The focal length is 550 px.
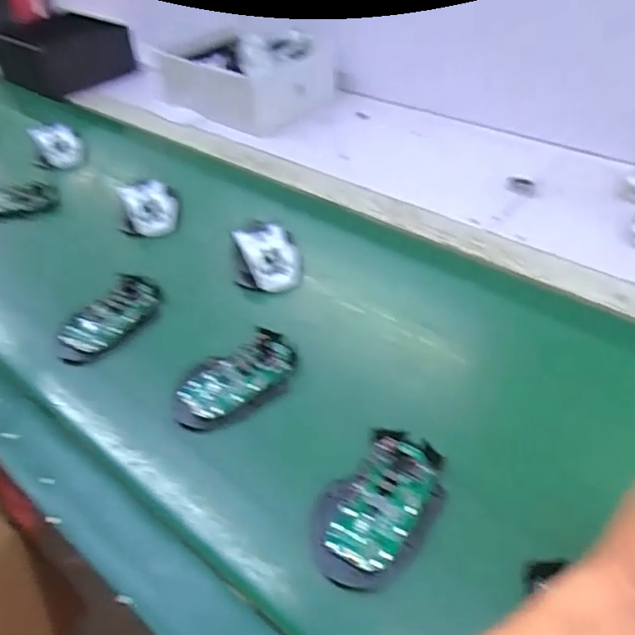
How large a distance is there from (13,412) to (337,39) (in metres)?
0.762

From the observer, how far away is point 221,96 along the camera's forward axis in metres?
0.844

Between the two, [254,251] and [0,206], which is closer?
[254,251]

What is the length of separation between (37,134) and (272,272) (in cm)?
46.6

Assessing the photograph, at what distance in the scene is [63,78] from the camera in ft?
3.297

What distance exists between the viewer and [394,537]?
1.212 feet

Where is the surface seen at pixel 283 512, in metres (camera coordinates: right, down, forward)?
(-0.025, 0.142, 0.403)

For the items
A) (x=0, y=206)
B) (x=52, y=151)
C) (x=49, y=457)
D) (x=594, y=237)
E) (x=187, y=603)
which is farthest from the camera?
(x=52, y=151)

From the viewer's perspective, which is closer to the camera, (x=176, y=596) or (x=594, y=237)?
(x=176, y=596)

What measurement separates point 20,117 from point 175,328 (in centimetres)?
63.8

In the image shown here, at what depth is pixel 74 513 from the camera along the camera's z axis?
1.312 feet

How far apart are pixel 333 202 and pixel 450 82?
1.869 feet

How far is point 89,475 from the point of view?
43.1 cm

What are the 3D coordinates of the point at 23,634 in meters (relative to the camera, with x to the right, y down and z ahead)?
(-0.296, 0.319, 0.555)

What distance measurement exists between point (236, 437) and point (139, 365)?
0.431ft

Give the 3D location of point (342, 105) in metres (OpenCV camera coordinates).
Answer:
(0.040, -0.348, 0.904)

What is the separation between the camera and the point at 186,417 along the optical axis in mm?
466

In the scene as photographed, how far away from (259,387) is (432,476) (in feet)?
0.533

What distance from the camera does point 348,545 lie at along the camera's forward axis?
1.208ft

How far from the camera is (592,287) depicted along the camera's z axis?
1.776 ft

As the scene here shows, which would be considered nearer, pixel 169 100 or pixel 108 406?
pixel 108 406

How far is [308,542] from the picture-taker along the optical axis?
382 mm

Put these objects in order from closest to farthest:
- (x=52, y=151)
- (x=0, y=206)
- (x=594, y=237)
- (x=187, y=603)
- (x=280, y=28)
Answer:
(x=187, y=603), (x=594, y=237), (x=0, y=206), (x=52, y=151), (x=280, y=28)
